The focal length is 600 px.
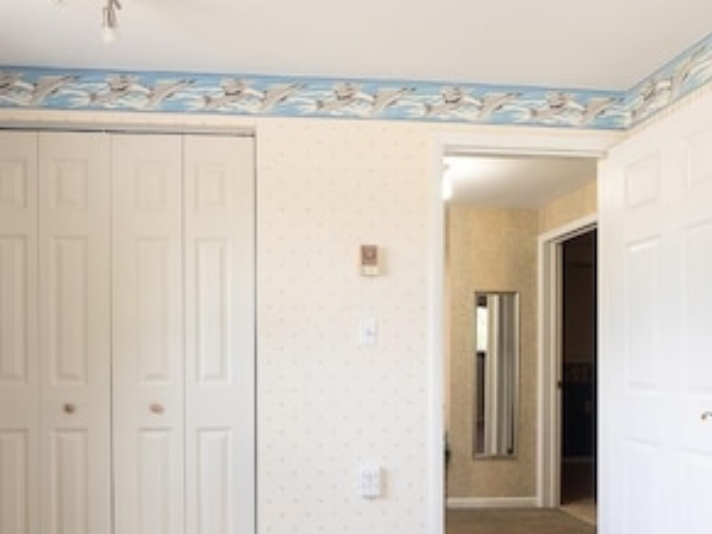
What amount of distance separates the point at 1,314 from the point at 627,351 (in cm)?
268

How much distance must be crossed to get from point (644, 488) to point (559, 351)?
252 centimetres

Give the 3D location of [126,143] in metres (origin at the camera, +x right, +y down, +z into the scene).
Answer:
(-1.01, -0.52, 2.58)

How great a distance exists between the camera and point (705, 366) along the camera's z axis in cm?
225

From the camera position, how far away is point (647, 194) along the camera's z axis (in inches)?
105

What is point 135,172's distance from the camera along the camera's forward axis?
8.43ft

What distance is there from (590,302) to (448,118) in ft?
14.8

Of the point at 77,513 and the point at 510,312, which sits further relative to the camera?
the point at 510,312

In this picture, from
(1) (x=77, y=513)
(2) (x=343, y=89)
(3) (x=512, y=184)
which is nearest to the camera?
(1) (x=77, y=513)

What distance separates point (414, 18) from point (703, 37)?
1.12 m

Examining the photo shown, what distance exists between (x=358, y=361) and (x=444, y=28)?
133 centimetres

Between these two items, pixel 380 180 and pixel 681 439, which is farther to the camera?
pixel 380 180

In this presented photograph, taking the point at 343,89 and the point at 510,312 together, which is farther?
the point at 510,312

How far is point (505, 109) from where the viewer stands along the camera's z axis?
2919 mm

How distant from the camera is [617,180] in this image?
9.37 feet

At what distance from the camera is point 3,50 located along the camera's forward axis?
7.77 feet

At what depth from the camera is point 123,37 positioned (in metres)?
2.33

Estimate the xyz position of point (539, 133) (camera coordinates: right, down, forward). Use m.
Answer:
(0.79, -0.57, 2.94)

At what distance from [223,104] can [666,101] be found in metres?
1.85

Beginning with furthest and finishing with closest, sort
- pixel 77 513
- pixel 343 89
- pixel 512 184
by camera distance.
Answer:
pixel 512 184, pixel 343 89, pixel 77 513

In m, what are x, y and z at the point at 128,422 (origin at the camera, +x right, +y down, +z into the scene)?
(-0.99, 0.67, 2.42)

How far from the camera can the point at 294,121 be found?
107 inches

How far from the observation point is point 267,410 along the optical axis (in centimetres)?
252
